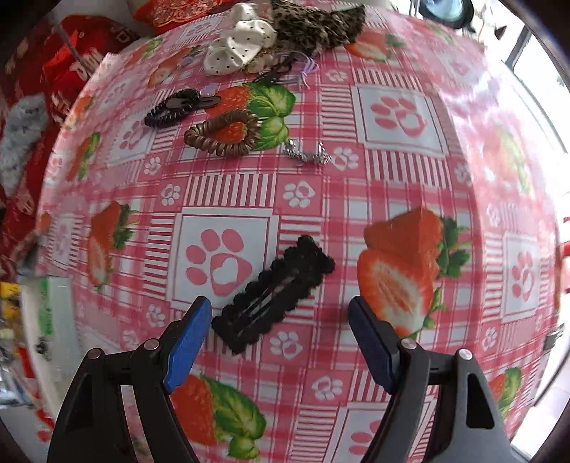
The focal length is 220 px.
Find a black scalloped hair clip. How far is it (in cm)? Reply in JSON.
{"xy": [274, 296], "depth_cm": 12.2}
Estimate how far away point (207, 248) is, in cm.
14.0
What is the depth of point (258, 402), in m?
0.118
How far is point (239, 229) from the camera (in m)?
0.139
